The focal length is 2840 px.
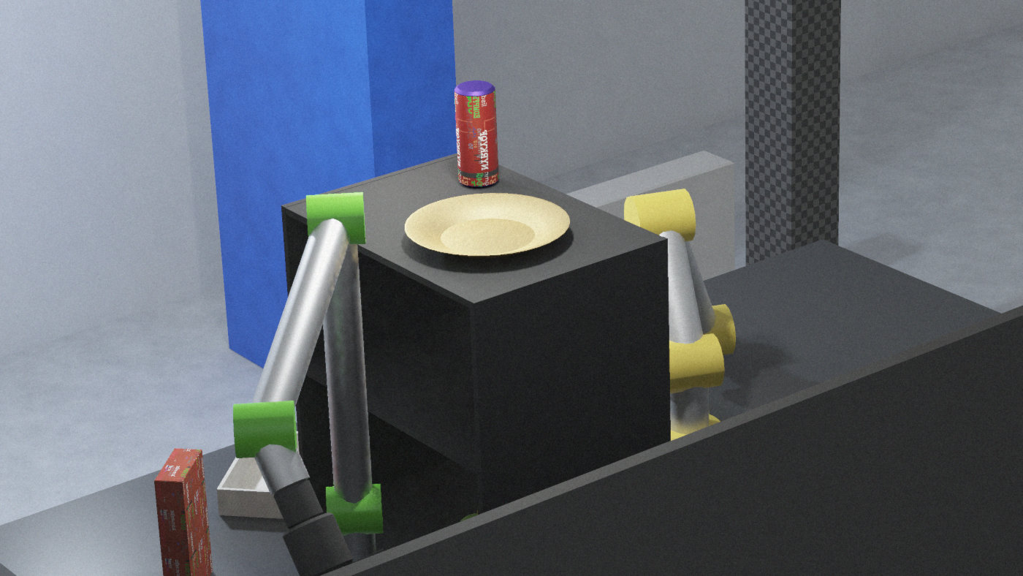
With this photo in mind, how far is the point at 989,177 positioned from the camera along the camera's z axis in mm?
6781

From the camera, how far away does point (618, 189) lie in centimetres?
569.3

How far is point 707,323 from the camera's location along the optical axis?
4.126 metres

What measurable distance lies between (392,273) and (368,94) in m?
1.511

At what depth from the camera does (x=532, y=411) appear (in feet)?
11.444

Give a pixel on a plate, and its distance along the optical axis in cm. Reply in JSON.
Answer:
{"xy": [487, 224], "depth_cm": 359.4}

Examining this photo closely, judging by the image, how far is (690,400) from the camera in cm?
395.9

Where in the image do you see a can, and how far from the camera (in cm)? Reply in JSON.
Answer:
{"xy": [476, 134], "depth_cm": 368.7}

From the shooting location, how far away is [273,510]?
3.863 metres

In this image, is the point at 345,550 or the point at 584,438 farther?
the point at 584,438

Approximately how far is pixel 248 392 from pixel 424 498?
1.984 metres

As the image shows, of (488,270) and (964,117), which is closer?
(488,270)

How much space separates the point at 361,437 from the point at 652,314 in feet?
1.304

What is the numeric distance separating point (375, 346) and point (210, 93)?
2.077 metres

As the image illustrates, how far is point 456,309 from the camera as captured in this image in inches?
154.11

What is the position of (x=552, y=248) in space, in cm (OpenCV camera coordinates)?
(5.0, -4.9, 352.6)

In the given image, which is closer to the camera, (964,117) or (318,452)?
(318,452)

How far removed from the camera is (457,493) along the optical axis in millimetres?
3895

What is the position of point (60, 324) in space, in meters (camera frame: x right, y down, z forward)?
(-0.970, 0.079, 6.103)
